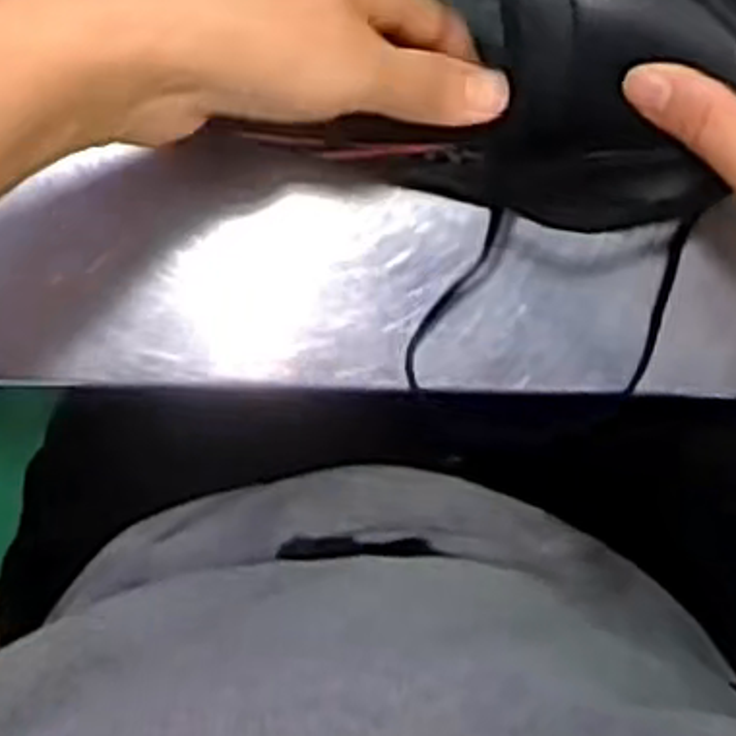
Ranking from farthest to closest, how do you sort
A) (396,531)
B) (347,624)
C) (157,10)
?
(396,531)
(347,624)
(157,10)

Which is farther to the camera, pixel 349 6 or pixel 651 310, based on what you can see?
pixel 651 310

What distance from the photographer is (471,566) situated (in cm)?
48.0

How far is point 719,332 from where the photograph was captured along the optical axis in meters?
0.470

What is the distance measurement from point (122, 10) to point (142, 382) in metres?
0.195

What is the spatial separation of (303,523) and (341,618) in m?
0.138

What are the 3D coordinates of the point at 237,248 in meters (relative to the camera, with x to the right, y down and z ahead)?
(-0.048, -0.044, 0.466)

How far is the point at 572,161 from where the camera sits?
0.394 meters

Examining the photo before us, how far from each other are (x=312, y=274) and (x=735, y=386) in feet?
0.544

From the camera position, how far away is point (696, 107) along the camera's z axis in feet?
1.161

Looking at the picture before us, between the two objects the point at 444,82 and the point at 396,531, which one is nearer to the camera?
the point at 444,82

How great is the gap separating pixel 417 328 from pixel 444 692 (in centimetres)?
16.3

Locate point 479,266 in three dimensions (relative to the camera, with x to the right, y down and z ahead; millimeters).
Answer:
(41, -37, 457)

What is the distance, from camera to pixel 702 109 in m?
0.353

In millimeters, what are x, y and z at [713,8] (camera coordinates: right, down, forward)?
(102, -106, 360)

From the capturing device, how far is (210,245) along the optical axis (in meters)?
0.465

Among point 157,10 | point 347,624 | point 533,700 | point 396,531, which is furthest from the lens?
point 396,531

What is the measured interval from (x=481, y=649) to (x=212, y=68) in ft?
0.603

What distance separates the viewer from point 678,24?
0.358m

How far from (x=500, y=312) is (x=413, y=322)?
32 mm

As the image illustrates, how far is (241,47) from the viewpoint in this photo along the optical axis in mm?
312

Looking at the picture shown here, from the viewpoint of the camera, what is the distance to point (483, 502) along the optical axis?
0.556 m
